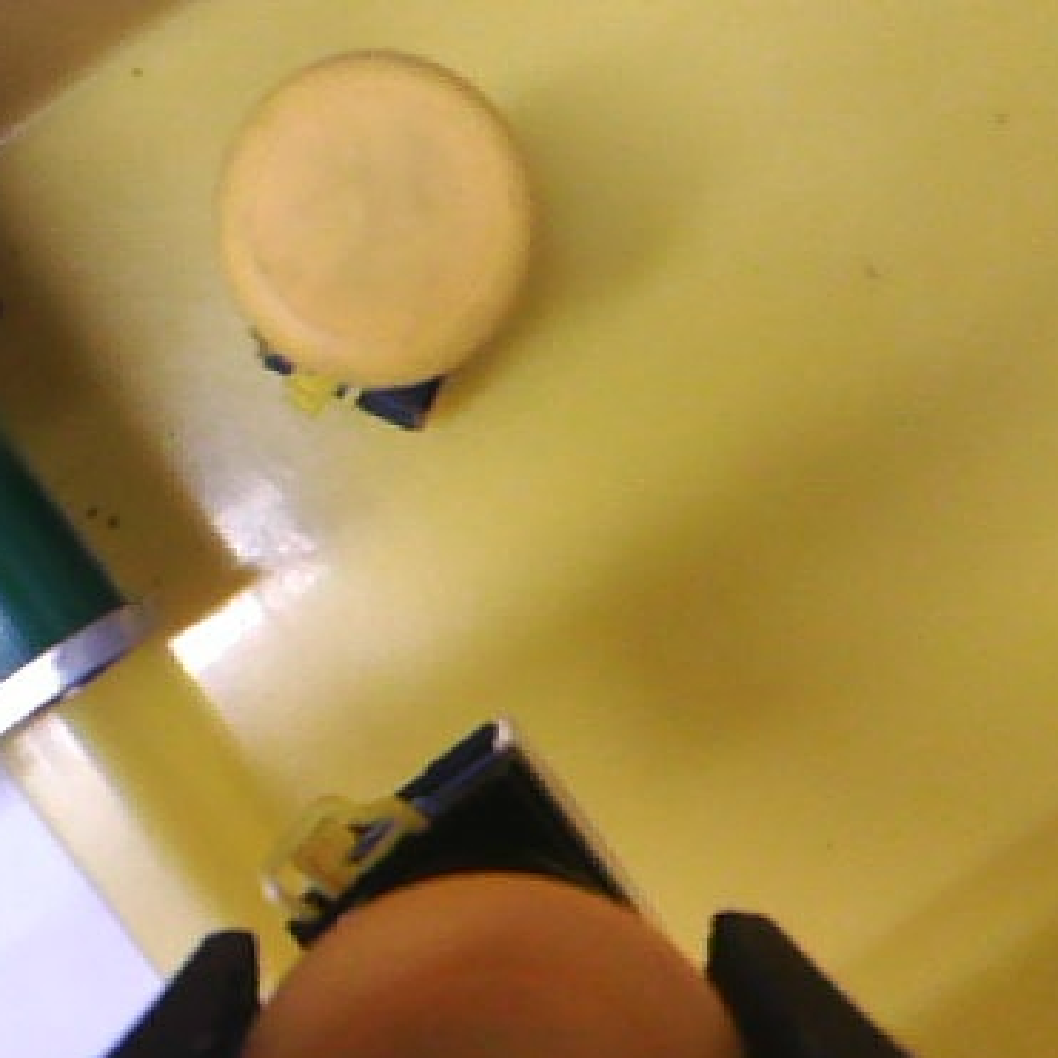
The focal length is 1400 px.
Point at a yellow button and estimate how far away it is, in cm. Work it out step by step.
Position in the image: (375, 192)
Opposite edges: (221, 219), (531, 219)
Size in the image = 531 − 221 = 310 px
True size ≈ 3.7 cm
Depth = focal length × true size / size in the image = 1400 × 3.7 / 310 = 16.7 cm
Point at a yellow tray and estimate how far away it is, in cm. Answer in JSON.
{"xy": [899, 514], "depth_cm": 24.7}
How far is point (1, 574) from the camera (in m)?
0.175
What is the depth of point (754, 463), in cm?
24.5
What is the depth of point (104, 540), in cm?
24.1
